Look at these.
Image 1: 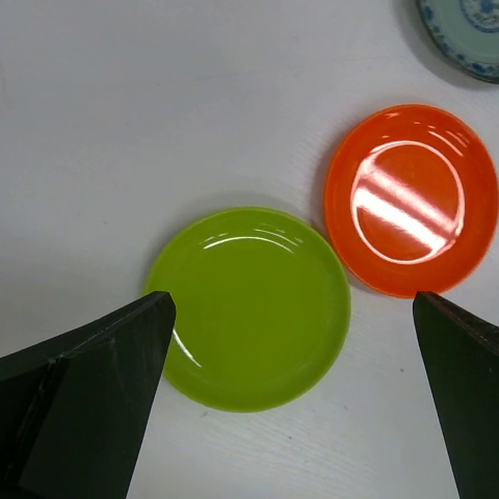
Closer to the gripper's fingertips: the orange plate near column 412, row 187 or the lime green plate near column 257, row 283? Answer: the lime green plate
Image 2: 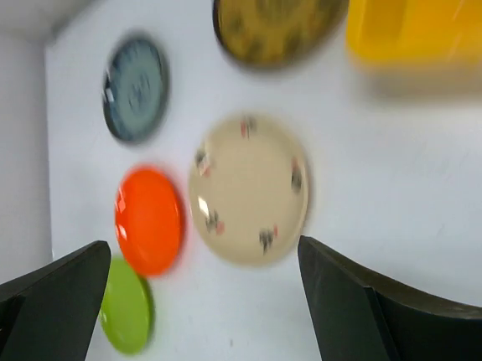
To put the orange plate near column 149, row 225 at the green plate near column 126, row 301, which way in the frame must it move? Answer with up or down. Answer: down
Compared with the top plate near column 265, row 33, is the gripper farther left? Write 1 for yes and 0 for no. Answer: 1
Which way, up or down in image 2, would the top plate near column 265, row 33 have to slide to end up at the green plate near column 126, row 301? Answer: down
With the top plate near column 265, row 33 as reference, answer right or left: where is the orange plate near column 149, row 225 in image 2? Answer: left
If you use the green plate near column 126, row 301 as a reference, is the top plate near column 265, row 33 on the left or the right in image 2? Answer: right
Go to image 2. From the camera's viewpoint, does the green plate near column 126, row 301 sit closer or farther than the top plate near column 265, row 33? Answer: farther
